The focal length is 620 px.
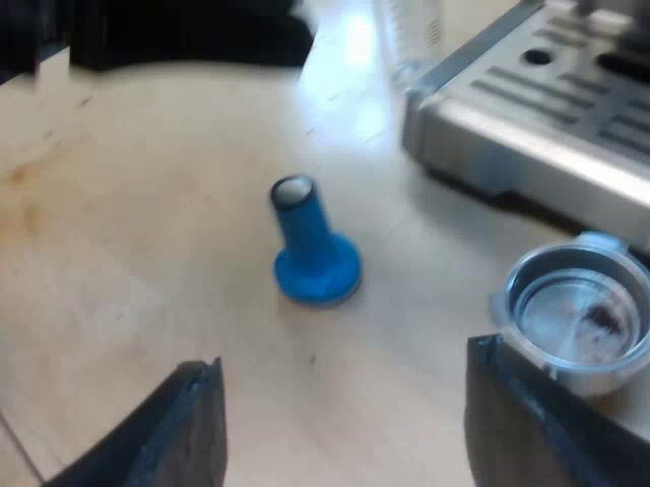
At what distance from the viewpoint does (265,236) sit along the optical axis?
1.287 feet

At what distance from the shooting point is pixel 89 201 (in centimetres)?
44.4

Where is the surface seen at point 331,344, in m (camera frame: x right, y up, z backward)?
(-0.001, -0.048, -0.332)

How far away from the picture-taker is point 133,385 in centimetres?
33.7

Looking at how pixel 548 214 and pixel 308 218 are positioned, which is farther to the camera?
pixel 548 214

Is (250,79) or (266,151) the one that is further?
(250,79)

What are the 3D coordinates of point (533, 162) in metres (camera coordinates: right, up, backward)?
(0.105, 0.048, -0.327)

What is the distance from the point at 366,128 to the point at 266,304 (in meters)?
0.161

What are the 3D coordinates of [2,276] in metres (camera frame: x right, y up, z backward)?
(-0.217, -0.014, -0.409)

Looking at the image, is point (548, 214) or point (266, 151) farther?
point (266, 151)

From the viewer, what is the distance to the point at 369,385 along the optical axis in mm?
313

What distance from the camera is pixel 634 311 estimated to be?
259mm

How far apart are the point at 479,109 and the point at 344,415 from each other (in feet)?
0.603

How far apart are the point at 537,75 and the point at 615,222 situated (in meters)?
0.103

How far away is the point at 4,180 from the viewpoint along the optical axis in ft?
1.565

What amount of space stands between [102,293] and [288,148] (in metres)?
0.161

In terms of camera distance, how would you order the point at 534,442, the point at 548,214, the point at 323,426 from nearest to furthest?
the point at 534,442
the point at 323,426
the point at 548,214

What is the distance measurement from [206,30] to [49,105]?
1.280ft

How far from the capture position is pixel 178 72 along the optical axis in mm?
537

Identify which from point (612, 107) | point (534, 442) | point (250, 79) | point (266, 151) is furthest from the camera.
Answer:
point (250, 79)

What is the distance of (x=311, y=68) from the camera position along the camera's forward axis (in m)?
0.507

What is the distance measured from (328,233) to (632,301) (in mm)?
148

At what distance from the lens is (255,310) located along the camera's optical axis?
0.355 m
